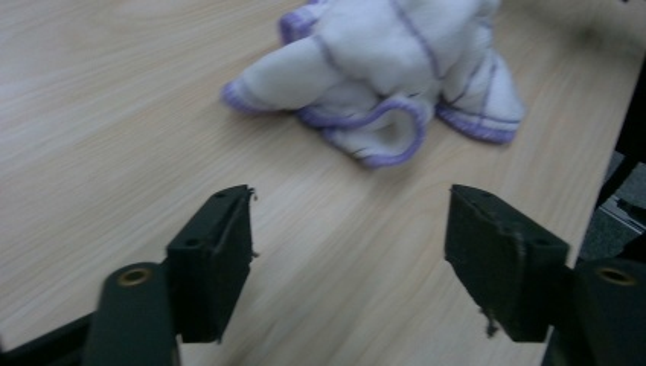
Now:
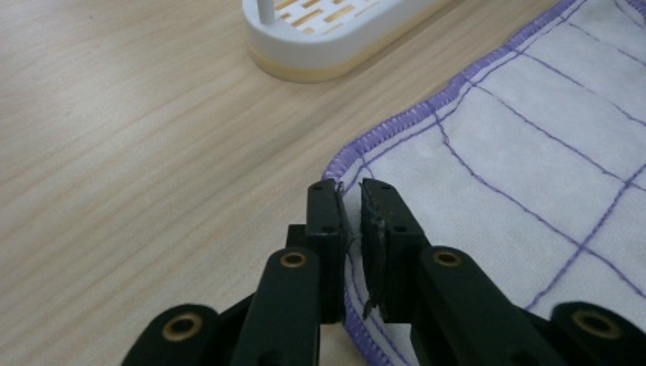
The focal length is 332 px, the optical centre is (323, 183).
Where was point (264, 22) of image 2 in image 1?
out of view
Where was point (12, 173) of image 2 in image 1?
out of view
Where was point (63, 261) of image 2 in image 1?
out of view
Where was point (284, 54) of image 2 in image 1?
out of view
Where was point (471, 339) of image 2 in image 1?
on the gripper
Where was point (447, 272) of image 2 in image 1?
on the gripper
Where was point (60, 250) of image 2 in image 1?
out of view
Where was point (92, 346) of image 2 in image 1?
out of view
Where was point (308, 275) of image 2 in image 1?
on the gripper
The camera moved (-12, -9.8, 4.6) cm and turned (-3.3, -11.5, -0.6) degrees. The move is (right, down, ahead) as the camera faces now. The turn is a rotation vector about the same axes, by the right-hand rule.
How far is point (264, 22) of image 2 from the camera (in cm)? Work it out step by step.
In image 1: out of view, so can't triangulate
Estimated depth ≈ 15.3 cm
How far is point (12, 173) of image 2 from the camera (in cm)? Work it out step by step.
In image 1: out of view, so can't triangulate
Estimated depth ≈ 14.1 cm
